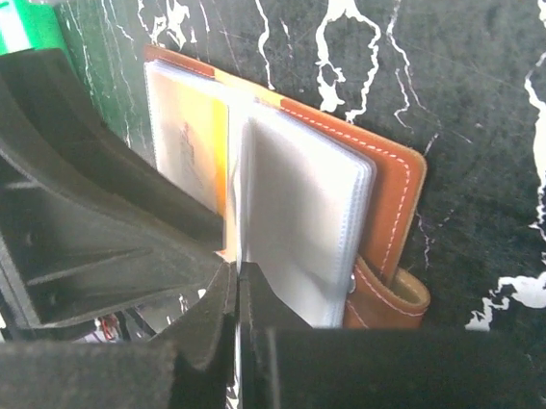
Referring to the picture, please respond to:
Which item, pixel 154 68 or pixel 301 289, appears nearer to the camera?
pixel 301 289

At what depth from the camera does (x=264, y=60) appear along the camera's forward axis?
0.520ft

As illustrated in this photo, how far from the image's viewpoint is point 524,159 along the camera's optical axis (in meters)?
0.102

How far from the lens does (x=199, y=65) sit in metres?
0.187

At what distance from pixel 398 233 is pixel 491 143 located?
3.9cm

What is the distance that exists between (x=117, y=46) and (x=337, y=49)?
0.174 meters

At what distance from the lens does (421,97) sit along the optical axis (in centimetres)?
11.6

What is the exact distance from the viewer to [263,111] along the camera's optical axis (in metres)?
0.156

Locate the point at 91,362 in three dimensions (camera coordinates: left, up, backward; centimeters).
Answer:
(1.4, -1.2, -3.1)

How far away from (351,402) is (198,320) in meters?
0.063

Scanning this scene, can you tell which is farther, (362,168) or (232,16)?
(232,16)

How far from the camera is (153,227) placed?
0.157 metres

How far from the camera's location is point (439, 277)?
0.130 m

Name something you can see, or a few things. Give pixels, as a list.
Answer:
- clear sleeves (309, 213)

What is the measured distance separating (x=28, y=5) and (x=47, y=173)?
0.763ft

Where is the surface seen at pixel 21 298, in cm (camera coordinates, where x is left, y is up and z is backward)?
(9.8, -3.7, -15.5)

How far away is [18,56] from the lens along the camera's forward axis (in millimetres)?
163

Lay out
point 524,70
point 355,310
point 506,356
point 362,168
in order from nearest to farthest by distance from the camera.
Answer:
point 506,356 → point 524,70 → point 362,168 → point 355,310
